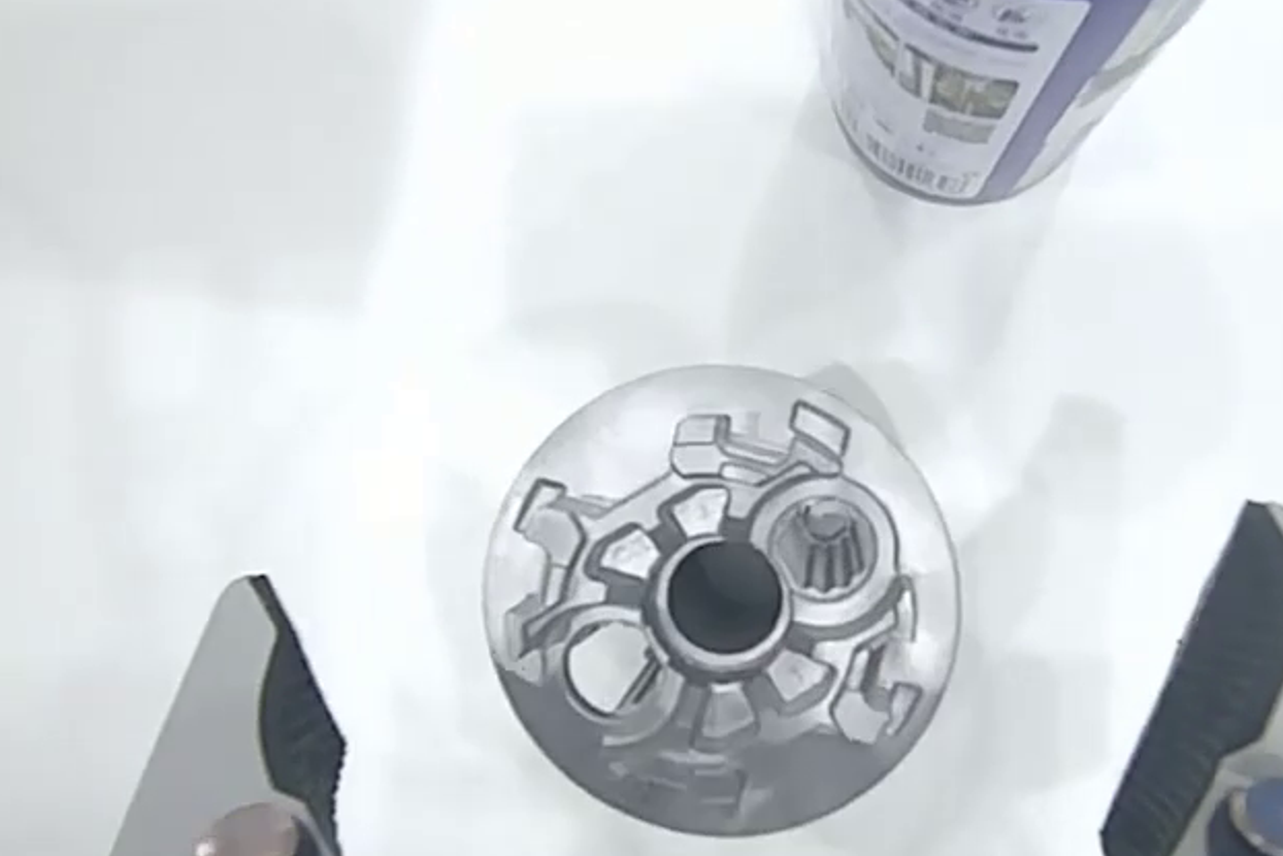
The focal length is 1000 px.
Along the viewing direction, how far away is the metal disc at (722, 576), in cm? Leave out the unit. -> 12.3
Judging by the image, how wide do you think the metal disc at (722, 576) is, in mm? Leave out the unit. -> 58
